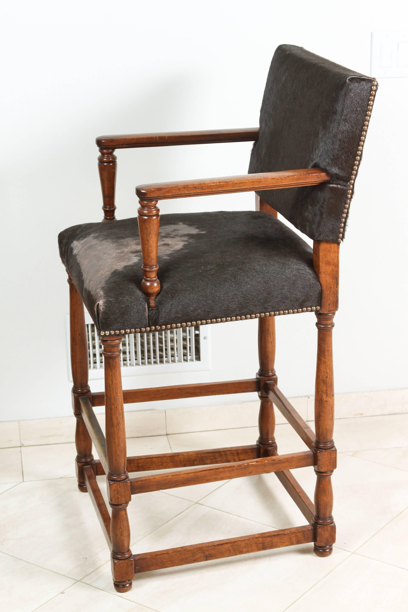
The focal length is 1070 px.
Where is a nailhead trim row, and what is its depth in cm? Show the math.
Location: (210, 320)
Edge pixels: (100, 333), (319, 308)
Size in pixels = √((319 − 100)² + (333 − 308)²) = 220 px
Real size ≈ 49.5 cm
Depth = focal length × real size / size in pixels = 1070 × 49.5 / 220 = 240.8 cm
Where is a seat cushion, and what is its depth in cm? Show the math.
Location: (192, 269)
Edge pixels: (67, 269), (313, 269)
Size in pixels = 313 − 67 = 246 px
Real size ≈ 56.6 cm
Depth = focal length × real size / size in pixels = 1070 × 56.6 / 246 = 246.2 cm
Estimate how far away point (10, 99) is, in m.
2.985
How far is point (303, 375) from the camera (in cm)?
337.9
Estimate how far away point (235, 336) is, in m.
3.303
